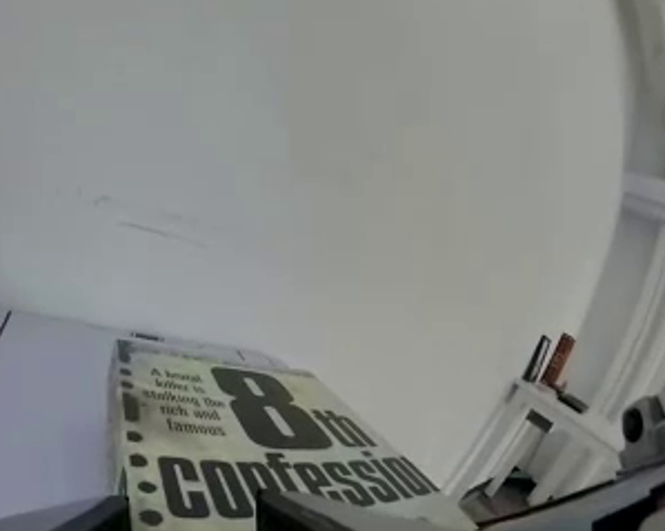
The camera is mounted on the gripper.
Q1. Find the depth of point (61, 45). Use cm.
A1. 23.5 cm

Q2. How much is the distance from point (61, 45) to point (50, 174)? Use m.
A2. 0.132 m

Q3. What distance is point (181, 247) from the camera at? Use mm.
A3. 364 mm

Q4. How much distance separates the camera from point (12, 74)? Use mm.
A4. 209 mm

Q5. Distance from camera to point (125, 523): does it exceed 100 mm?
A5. No

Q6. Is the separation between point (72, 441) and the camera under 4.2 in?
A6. No

